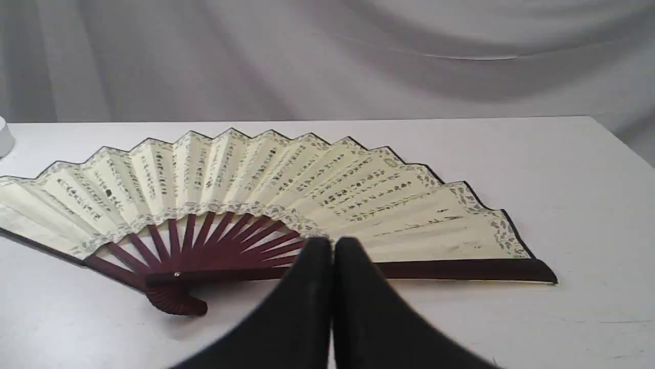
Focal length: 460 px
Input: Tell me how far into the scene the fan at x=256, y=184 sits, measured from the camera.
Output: Around 51.9cm.
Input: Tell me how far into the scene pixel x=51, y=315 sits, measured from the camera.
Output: Around 36.7cm.
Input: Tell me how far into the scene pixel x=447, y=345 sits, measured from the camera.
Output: Around 6.7cm.
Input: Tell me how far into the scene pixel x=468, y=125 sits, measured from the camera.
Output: Around 65.6cm.
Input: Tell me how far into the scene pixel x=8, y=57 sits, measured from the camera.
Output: Around 133.8cm.
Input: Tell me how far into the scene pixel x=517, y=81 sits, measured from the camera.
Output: Around 132.8cm.
